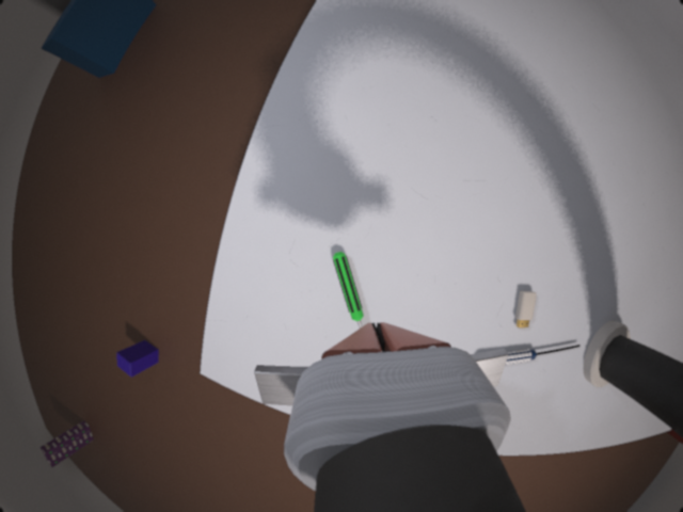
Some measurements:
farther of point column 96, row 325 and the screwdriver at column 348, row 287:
Point column 96, row 325.
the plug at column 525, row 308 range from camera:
216 mm.
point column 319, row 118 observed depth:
242 mm.
